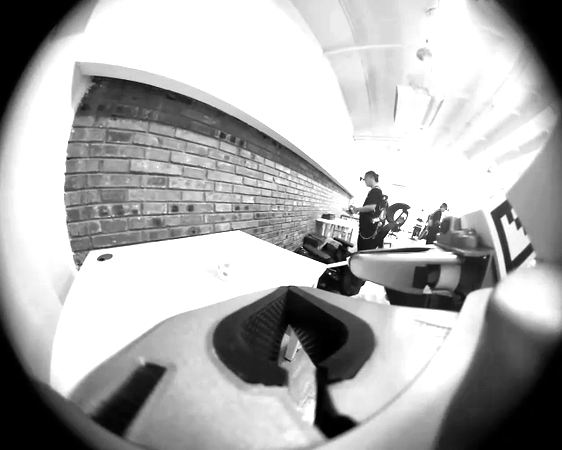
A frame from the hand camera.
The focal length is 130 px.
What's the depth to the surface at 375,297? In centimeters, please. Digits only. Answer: 148.4
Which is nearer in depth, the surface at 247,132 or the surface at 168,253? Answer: surface at 168,253
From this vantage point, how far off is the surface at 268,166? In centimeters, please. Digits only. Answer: 97.6
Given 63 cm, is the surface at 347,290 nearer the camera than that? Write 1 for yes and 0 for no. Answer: 0
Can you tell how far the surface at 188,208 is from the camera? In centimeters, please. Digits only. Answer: 57.9
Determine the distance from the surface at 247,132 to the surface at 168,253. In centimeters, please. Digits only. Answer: 81.3
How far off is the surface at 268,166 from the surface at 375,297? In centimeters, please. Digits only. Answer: 207.5
